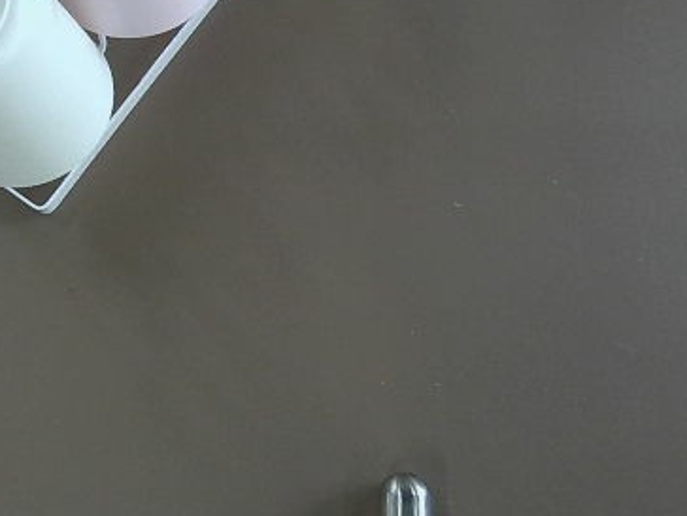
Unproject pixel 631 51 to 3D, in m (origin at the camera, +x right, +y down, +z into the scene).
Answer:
(0.150, -0.108, 0.465)

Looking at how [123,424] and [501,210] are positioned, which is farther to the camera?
[501,210]

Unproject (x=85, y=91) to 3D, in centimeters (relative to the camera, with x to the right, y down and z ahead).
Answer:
(-9.8, -6.3, 32.3)

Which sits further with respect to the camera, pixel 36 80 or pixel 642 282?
pixel 642 282

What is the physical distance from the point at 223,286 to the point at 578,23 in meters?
0.230

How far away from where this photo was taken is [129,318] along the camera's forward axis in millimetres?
423

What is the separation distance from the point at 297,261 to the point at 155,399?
9.5 cm

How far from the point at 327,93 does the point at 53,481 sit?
0.230 meters

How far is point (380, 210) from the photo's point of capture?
0.442 m

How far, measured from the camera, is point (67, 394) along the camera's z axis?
41.6 cm

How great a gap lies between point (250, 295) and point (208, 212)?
4.6 cm

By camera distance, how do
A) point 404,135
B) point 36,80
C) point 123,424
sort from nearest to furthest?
point 36,80 → point 123,424 → point 404,135

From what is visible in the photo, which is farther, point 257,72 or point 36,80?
point 257,72

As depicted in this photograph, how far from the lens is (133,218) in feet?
1.405

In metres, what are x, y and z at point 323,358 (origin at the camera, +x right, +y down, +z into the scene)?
(-0.010, 0.048, 0.432)

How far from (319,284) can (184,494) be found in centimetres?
11.8

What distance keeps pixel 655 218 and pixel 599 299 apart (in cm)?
5.2

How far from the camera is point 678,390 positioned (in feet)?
1.474

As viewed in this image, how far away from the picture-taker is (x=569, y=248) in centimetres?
45.1

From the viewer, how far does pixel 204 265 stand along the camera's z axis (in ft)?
1.410

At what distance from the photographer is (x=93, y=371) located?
419 mm

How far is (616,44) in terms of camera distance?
46.5 centimetres

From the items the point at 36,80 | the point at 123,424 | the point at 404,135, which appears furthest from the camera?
the point at 404,135
